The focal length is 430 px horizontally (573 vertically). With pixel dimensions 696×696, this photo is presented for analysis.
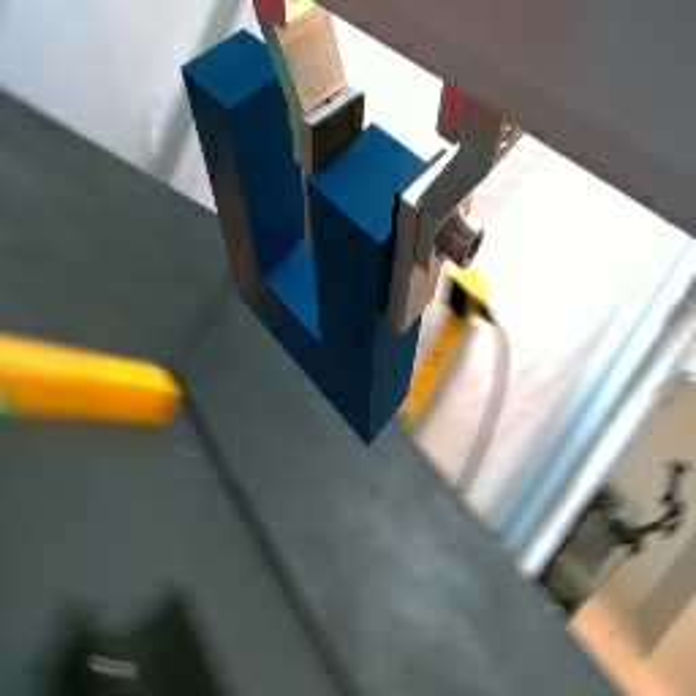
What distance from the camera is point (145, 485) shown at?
435 mm

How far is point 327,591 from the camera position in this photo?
1.499 ft

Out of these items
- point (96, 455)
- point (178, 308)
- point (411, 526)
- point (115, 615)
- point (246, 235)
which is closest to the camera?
point (246, 235)

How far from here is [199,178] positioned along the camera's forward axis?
0.89 meters

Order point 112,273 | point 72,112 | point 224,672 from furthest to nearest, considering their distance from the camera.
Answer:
point 72,112, point 112,273, point 224,672

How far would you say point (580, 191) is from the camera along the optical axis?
0.53 metres

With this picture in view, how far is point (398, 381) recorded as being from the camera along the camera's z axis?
0.18 metres

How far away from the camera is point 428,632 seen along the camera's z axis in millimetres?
435

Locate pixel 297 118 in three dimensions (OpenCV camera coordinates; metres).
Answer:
(-0.013, -0.053, 0.128)

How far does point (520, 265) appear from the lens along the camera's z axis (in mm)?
564

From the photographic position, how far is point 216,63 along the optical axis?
0.16 m

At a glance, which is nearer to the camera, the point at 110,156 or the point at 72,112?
the point at 110,156

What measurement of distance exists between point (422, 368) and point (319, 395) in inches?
5.82

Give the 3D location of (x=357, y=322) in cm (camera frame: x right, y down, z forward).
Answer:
(0.6, -0.7, 14.7)

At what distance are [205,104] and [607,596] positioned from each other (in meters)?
1.70

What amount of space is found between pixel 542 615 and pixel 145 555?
397 millimetres

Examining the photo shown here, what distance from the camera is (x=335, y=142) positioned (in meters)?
0.13

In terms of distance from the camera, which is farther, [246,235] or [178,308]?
[178,308]

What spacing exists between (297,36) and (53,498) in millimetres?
370

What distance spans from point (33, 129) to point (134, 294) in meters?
0.17

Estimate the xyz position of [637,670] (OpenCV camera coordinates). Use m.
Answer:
(0.820, 0.660, 1.164)

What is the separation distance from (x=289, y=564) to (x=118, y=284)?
33.6 cm

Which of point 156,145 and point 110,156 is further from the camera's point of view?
point 156,145
